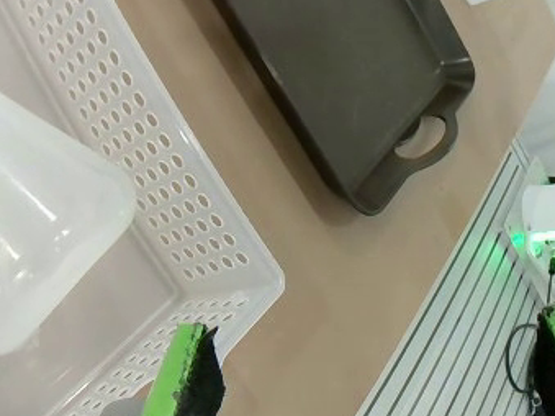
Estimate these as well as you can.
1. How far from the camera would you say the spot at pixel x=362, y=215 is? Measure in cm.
47.4 cm
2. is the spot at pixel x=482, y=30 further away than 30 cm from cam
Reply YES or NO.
YES
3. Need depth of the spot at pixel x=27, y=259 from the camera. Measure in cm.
21.2 cm
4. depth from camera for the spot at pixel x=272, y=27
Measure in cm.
44.2 cm
